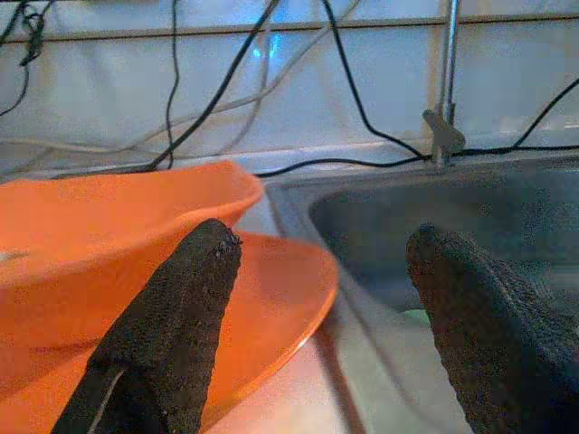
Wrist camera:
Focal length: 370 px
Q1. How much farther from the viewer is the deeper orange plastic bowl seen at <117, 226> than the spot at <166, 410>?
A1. 200 mm

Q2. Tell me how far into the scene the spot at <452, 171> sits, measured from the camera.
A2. 524 mm

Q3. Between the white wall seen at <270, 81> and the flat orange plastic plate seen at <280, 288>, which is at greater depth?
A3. The white wall

